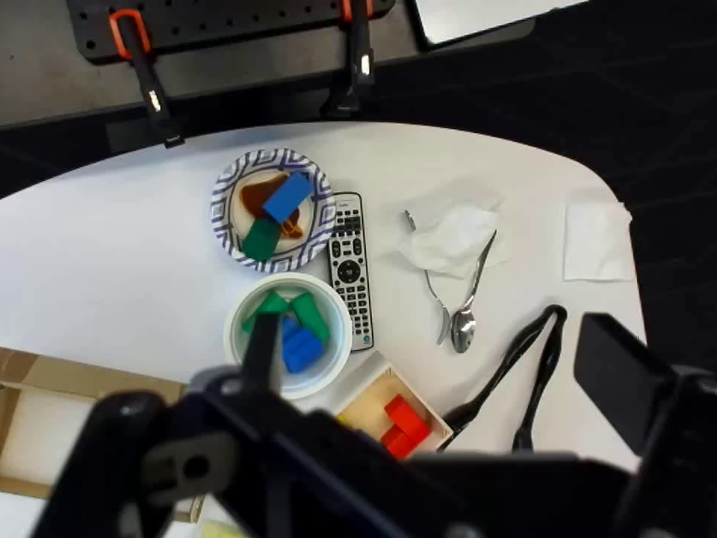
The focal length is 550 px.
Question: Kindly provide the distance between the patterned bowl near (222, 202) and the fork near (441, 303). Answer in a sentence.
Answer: As the crow flies, the patterned bowl near (222, 202) to the fork near (441, 303) is 32.7 cm.

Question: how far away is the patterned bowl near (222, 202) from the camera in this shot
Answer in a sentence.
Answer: The picture puts the patterned bowl near (222, 202) at a depth of 65.7 cm.

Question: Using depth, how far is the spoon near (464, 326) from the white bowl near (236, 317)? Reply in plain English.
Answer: Straight-line distance, the spoon near (464, 326) to the white bowl near (236, 317): 31.0 cm.

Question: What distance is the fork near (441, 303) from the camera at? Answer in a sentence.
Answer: The estimated depth of the fork near (441, 303) from the camera is 76.8 cm.

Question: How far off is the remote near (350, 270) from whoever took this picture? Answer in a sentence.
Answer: The depth of the remote near (350, 270) is 70.9 cm.

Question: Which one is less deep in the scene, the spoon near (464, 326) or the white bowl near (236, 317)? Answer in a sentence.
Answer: Between the spoon near (464, 326) and the white bowl near (236, 317), the one that comes first in depth is the white bowl.

